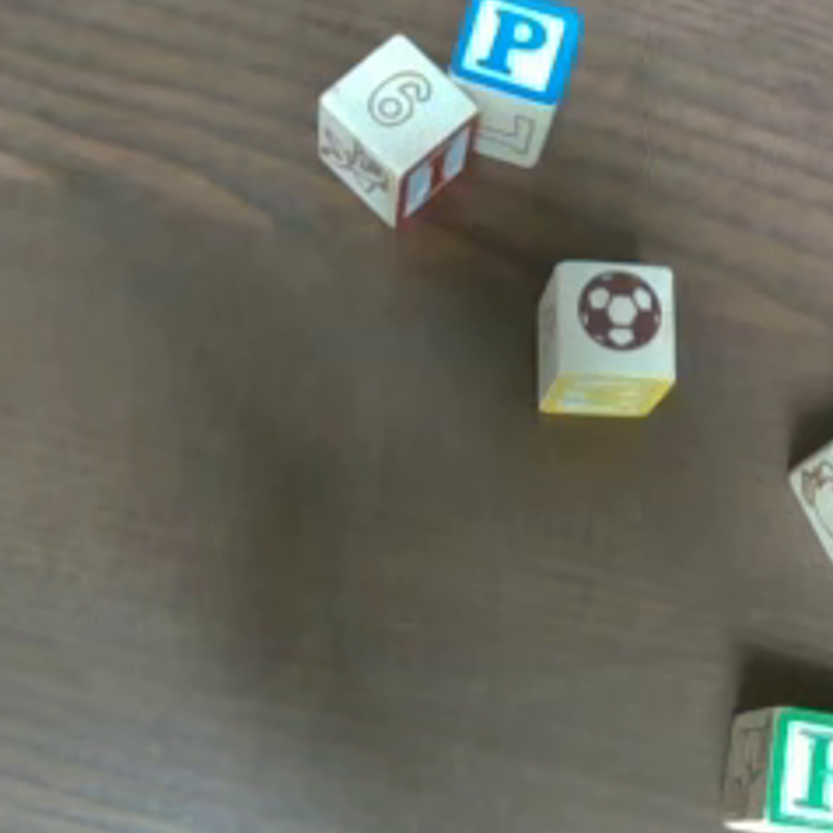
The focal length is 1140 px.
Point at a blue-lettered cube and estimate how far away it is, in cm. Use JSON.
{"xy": [523, 33], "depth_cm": 29.6}
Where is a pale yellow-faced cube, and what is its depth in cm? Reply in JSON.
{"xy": [607, 302], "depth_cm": 28.3}
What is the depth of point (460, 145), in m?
0.30
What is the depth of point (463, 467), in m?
0.30
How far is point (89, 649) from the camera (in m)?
0.29
